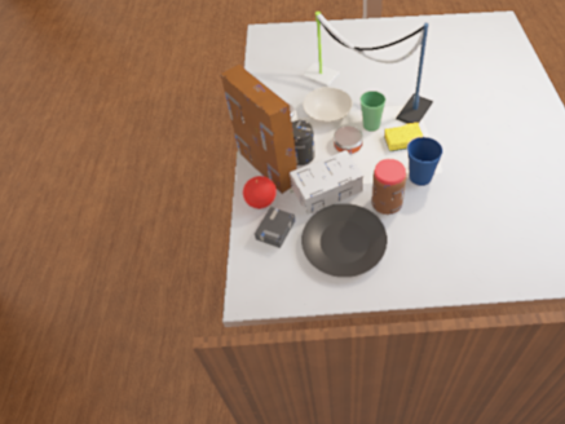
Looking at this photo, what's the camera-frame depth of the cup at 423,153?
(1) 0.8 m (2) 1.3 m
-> 2
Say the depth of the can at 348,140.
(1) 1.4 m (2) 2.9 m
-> 1
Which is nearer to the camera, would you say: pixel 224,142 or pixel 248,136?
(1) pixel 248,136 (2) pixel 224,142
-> 1
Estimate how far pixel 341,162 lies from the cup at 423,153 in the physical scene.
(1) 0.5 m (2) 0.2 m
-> 2
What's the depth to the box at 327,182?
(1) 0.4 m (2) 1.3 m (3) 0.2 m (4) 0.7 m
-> 2
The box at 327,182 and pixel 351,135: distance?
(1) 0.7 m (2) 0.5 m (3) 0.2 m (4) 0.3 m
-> 3
